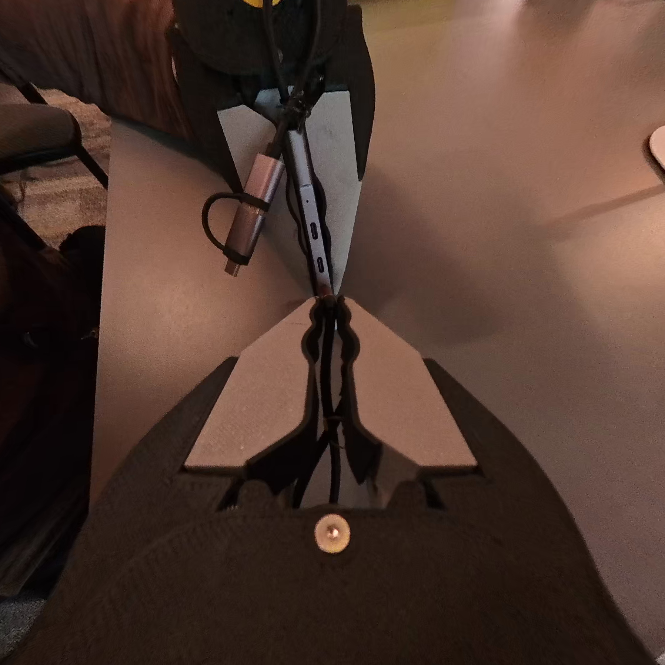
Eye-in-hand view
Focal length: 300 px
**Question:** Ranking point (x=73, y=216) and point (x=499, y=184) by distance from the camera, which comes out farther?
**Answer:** point (x=73, y=216)

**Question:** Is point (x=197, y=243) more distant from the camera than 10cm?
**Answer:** yes

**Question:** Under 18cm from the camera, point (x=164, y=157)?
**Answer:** no

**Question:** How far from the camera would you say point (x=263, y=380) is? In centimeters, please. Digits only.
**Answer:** 8.6

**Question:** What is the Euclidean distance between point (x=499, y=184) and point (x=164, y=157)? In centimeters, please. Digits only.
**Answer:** 27.7

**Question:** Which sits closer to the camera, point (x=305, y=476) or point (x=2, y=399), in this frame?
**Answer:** point (x=305, y=476)

